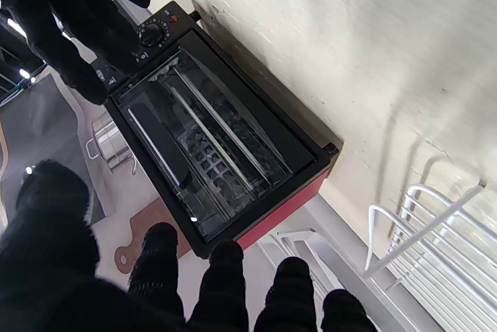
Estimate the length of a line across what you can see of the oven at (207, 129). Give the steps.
Actual size ≈ 17.0 cm
Endpoints: (154, 185), (254, 82)
Size in the image = √((254 − 154)² + (185 − 82)²) = 144 px
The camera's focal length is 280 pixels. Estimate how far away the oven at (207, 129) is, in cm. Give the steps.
Distance from the camera = focal length × actual size ÷ size in the image = 280 × 17.0 ÷ 144 = 33.1 cm
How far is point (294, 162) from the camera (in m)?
0.30
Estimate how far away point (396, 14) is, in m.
0.15
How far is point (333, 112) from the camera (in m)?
0.31
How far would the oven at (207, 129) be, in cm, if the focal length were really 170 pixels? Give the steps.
Distance from the camera = focal length × actual size ÷ size in the image = 170 × 17.0 ÷ 144 = 20.1 cm
